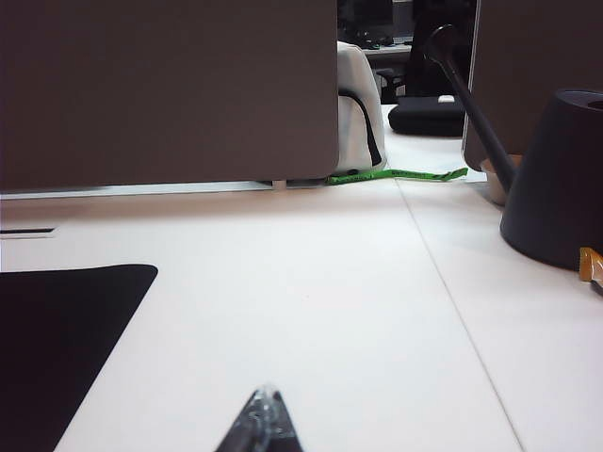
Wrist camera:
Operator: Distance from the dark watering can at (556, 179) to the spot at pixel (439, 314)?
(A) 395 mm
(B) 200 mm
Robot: (B) 200 mm
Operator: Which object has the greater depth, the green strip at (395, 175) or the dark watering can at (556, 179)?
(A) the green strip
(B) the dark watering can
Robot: (A) the green strip
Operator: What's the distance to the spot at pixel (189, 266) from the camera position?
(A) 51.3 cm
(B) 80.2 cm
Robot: (A) 51.3 cm
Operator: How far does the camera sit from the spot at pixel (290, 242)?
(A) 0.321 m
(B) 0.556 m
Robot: (B) 0.556 m
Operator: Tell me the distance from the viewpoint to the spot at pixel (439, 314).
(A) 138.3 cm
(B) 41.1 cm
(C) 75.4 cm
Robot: (B) 41.1 cm
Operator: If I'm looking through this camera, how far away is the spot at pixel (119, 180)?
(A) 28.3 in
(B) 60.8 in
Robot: (A) 28.3 in
